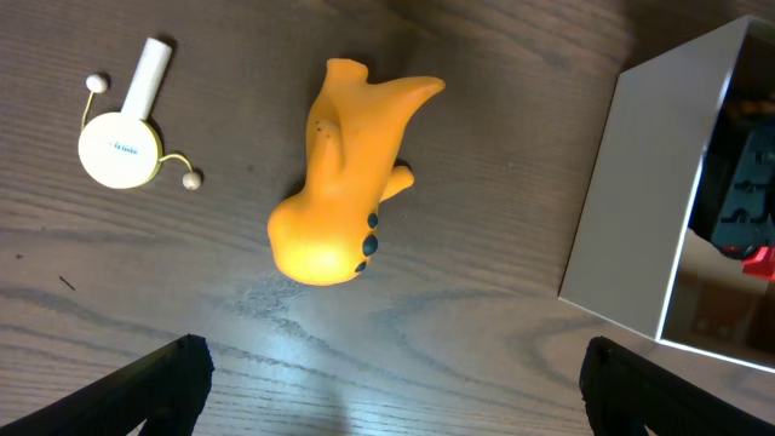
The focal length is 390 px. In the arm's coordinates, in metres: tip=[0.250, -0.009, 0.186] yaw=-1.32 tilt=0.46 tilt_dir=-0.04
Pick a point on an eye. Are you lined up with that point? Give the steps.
Eye: at (369, 242)
Going straight down, the gripper lands at: (355, 271)
Error right in the image ≈ 0.008 m
Error up in the image ≈ 0.018 m
Image right, in the arm's axes = (cos(yaw), sin(yaw)) = (cos(-1.32), sin(-1.32)) = (0.248, -0.969)
Image up, in the arm's axes = (-sin(yaw), cos(yaw)) = (0.969, 0.248)
Move = error right × image right + error up × image up = 0.008 × (0.248, -0.969) + 0.018 × (0.969, 0.248) = (0.019, -0.003) m
Target = tip + move = (0.250, -0.009) + (0.019, -0.003) = (0.269, -0.012) m
Length of the move = √(0.019² + (-0.003)²) = 0.019 m
Lined up (within 0.02 m)? 0.019 < 0.02, so yes
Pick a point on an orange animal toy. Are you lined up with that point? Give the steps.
Orange animal toy: at (323, 219)
Going straight down, the gripper lands at: (355, 271)
Error right in the image ≈ -0.019 m
Error up in the image ≈ 0.032 m
Image right, in the arm's axes = (cos(yaw), sin(yaw)) = (cos(-1.32), sin(-1.32)) = (0.248, -0.969)
Image up, in the arm's axes = (-sin(yaw), cos(yaw)) = (0.969, 0.248)
Move = error right × image right + error up × image up = -0.019 × (0.248, -0.969) + 0.032 × (0.969, 0.248) = (0.026, 0.026) m
Target = tip + move = (0.250, -0.009) + (0.026, 0.026) = (0.276, 0.017) m
Length of the move = √(0.026² + 0.026²) = 0.037 m
Lined up (within 0.02 m)? 0.037 ≥ 0.02, so no
